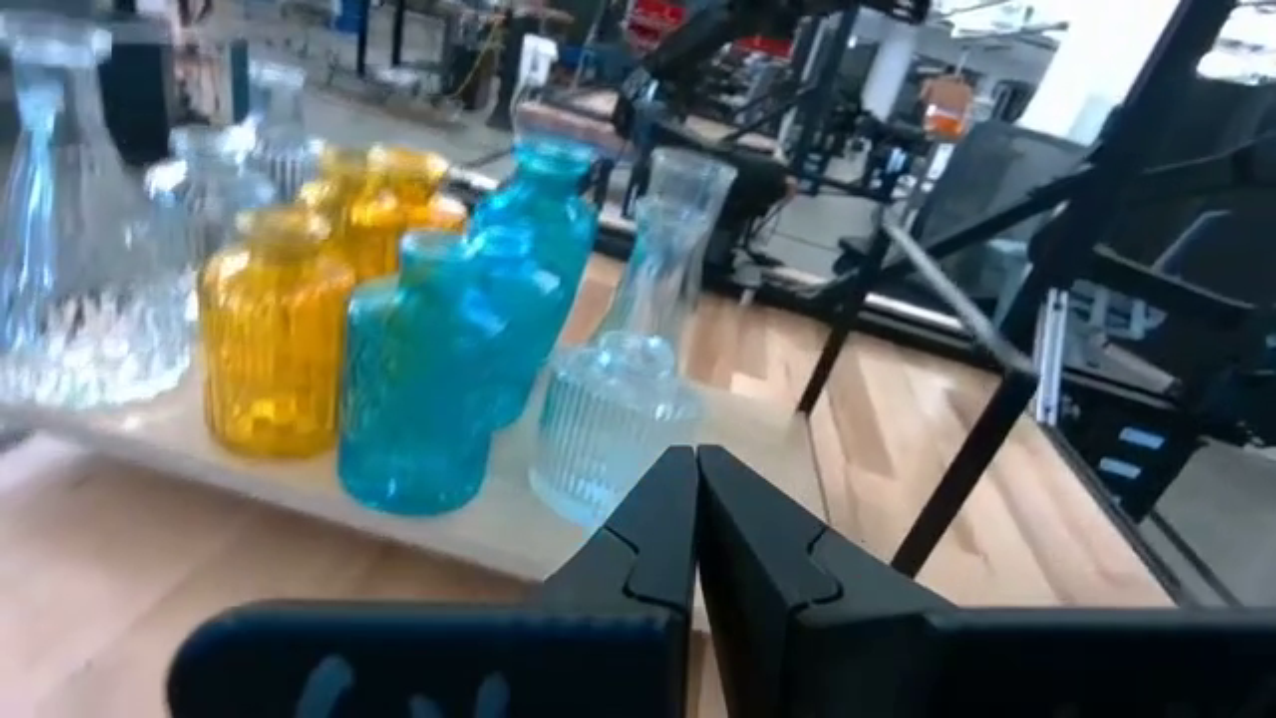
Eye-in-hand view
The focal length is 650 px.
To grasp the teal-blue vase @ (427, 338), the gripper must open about 5.6 centimetres.
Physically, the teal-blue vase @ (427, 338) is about 11.4 centimetres in length.
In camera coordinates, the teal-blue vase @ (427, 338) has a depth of 23.5 centimetres.
